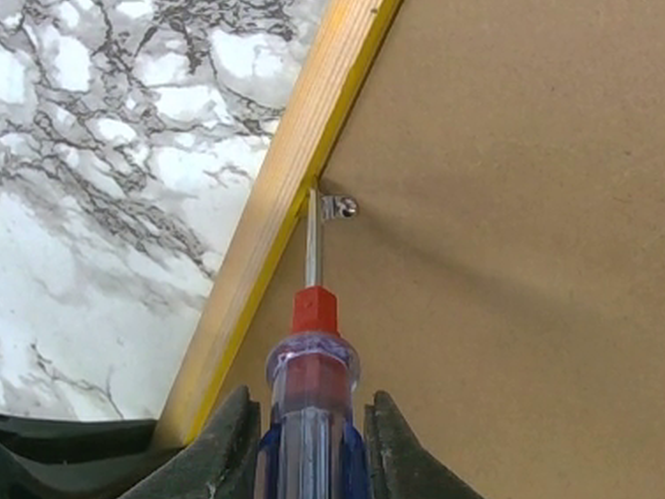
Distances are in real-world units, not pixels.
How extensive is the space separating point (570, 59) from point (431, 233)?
6.1 centimetres

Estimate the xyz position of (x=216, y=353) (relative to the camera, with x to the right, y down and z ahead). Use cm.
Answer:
(-4.3, 3.9, 25.5)

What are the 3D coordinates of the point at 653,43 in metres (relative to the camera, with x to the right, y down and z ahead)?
(0.076, -0.049, 0.166)

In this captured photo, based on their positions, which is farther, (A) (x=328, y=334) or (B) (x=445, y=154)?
(B) (x=445, y=154)

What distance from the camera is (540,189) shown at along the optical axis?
187mm

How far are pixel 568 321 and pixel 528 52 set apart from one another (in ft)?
0.241

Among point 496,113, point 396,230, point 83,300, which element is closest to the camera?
point 496,113

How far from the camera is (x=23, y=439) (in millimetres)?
227

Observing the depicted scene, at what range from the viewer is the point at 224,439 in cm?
10.7

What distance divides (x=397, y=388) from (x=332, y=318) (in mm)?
80

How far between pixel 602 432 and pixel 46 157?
0.814 ft

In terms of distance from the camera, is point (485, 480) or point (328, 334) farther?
point (485, 480)

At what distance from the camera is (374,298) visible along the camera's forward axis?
0.732 feet

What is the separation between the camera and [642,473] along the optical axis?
190 mm

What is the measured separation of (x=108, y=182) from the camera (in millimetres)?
290

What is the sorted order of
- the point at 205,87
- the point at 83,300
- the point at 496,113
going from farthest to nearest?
1. the point at 83,300
2. the point at 205,87
3. the point at 496,113

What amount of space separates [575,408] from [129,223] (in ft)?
0.620

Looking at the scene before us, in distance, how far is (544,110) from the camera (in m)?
0.183

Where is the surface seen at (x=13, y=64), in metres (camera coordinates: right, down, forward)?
(-0.134, -0.077, 0.301)

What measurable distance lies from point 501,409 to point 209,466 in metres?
0.134

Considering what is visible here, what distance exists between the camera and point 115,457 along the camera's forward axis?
0.246 m

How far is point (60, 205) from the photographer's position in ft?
1.014
